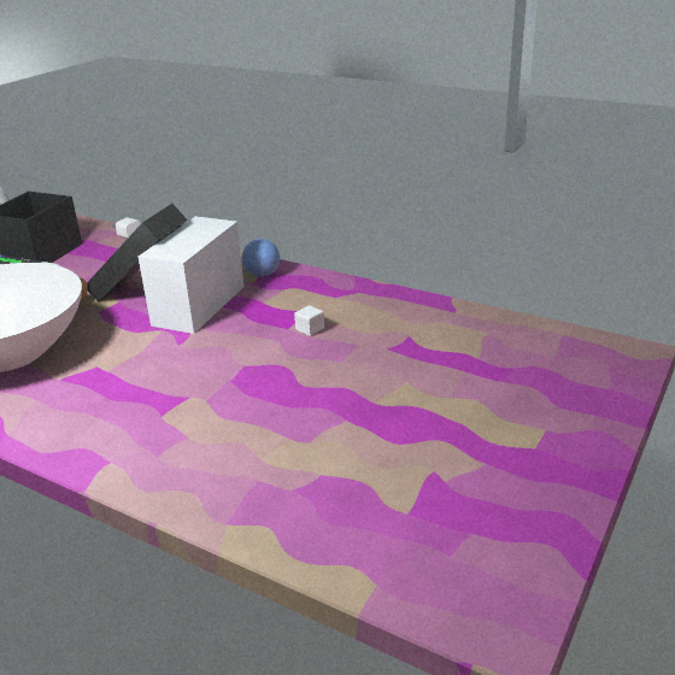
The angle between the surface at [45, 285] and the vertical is 32°.
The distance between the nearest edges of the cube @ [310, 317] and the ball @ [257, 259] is 5.3 in.
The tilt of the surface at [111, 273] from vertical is 0°.
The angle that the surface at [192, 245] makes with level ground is 0°.
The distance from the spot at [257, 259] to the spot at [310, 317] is 6.7 in.
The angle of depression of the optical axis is 31°.
